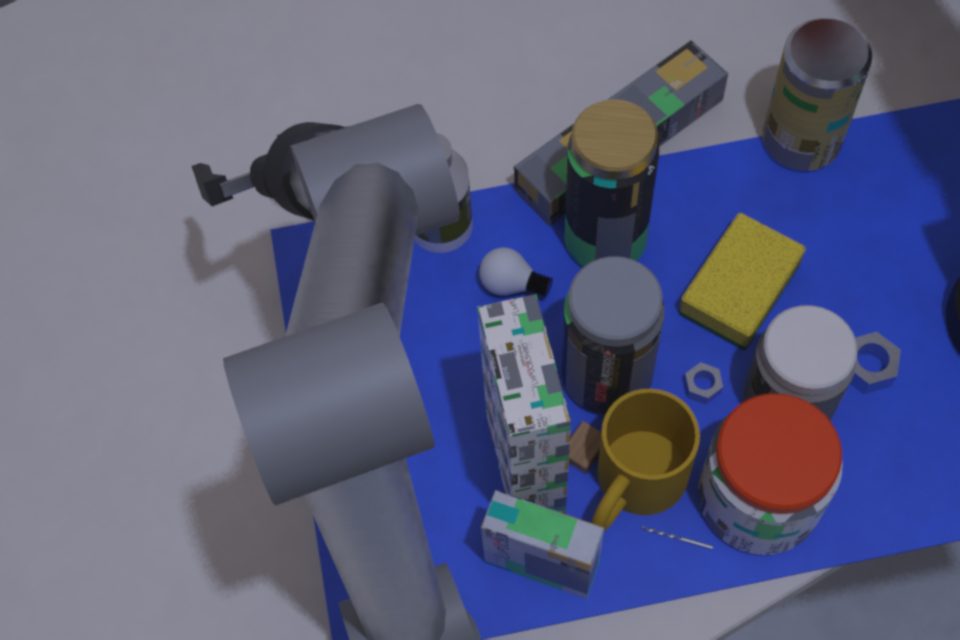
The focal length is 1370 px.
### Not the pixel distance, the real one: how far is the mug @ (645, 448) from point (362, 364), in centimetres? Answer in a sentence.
The straight-line distance between the mug @ (645, 448) and point (362, 364) is 49.1 centimetres.

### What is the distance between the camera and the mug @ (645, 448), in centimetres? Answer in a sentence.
The z-distance from the camera to the mug @ (645, 448) is 102.5 centimetres.

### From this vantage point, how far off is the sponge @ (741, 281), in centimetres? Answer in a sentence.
Along the camera's viewing axis, the sponge @ (741, 281) is 105.6 centimetres out.

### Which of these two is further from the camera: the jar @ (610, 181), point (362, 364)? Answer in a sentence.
Of the two, the jar @ (610, 181) and point (362, 364), the farther is the jar @ (610, 181).

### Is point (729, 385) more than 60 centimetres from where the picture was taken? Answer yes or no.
yes

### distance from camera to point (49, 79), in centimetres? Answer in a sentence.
The camera is separated from point (49, 79) by 120.6 centimetres.

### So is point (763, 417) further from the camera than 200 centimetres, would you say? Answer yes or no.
no

